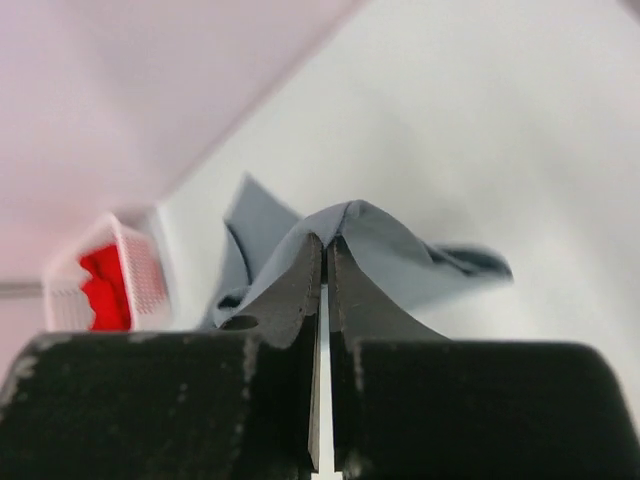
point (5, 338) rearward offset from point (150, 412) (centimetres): 86.9
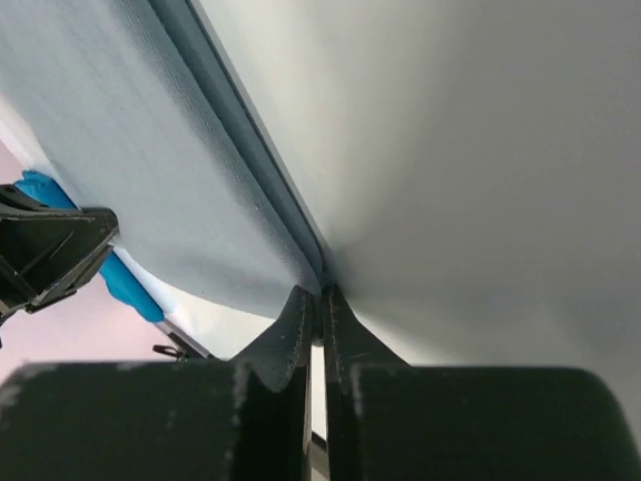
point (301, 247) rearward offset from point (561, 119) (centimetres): 9.7
